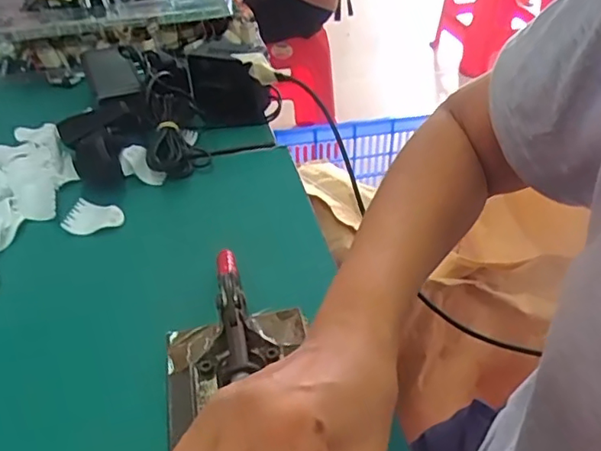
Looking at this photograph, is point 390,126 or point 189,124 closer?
point 189,124

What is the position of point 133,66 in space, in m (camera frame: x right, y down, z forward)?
(-0.175, -0.166, 0.618)

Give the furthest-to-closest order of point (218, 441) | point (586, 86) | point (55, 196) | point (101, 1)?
point (101, 1)
point (55, 196)
point (586, 86)
point (218, 441)

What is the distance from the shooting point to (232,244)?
1.947ft

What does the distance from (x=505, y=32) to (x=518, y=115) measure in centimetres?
252.7

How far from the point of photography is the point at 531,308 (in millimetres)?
648

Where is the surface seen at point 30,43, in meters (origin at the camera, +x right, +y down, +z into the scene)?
(-0.323, -0.218, 0.713)

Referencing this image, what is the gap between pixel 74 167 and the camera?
560 millimetres

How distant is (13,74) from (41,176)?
26.1 centimetres

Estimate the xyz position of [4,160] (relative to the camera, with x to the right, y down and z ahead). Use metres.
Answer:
(-0.280, -0.061, 0.565)

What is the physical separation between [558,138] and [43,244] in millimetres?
406

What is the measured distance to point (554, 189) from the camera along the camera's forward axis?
35.2cm

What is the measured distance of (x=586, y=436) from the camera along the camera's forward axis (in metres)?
0.244

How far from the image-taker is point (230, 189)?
58.4cm

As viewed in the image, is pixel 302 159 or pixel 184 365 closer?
pixel 184 365

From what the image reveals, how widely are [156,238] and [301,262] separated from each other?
163 mm

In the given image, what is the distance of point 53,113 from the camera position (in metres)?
0.750

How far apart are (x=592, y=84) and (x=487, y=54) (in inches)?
96.01

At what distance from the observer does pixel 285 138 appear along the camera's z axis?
128.8 cm

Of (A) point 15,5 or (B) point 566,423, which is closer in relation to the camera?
(B) point 566,423

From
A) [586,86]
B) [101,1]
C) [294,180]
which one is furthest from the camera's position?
[101,1]

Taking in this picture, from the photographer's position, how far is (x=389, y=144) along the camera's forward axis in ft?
4.509

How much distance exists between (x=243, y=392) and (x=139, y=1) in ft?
2.230
